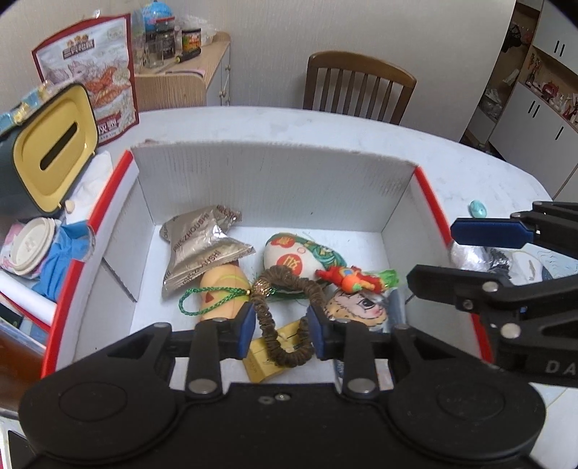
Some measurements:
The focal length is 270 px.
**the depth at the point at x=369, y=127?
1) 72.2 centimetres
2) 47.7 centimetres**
2)

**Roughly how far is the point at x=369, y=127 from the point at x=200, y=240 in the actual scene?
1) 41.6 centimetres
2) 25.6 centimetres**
1)

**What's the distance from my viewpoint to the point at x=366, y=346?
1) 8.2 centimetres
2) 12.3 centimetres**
1)

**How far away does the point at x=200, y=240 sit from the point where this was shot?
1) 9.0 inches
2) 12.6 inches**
1)

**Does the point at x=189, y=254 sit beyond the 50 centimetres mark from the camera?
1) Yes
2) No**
2)

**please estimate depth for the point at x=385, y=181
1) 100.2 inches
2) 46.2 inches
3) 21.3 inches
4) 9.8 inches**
4)

